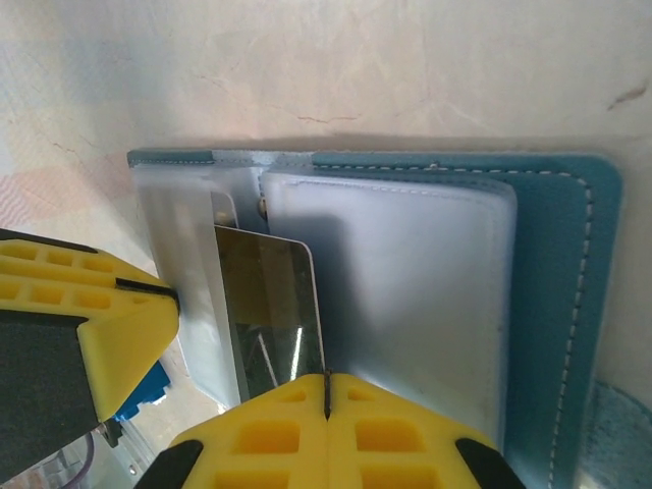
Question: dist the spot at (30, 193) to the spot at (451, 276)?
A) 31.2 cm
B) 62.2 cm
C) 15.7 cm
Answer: A) 31.2 cm

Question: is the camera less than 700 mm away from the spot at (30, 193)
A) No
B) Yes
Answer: B) Yes

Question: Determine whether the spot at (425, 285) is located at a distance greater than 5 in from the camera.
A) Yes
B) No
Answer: B) No

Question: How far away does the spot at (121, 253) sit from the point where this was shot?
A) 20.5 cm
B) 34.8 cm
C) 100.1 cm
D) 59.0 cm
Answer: A) 20.5 cm

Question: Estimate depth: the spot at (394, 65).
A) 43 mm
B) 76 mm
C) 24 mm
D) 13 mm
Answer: B) 76 mm

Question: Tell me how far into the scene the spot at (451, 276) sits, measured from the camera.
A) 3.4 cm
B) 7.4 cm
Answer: B) 7.4 cm

